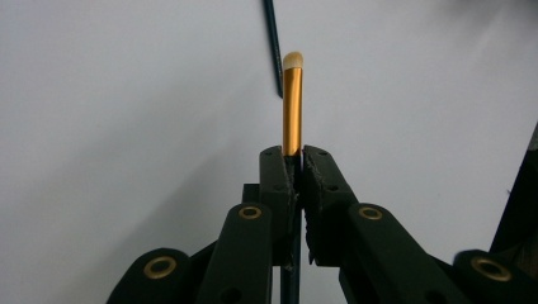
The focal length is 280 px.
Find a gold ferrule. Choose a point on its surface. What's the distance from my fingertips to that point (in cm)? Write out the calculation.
Where the fingertips would meet: pixel (292, 170), depth ≈ 11.4 cm
Gold ferrule: pixel (292, 77), depth ≈ 9.0 cm
Forward = object depth - fingertip depth = 9.0 - 11.4 = -2.4 cm
Right of the fingertips ≈ -0.2 cm
Down from the fingertips ≈ -3.2 cm
Total distance = sqrt(forward^2 + right^2 + down^2) = sqrt((-2.4)^2 + (-0.2)^2 + (-3.2)^2) = 4.0 cm
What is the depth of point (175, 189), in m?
0.160
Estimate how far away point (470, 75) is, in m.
0.231
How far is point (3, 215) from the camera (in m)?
0.141
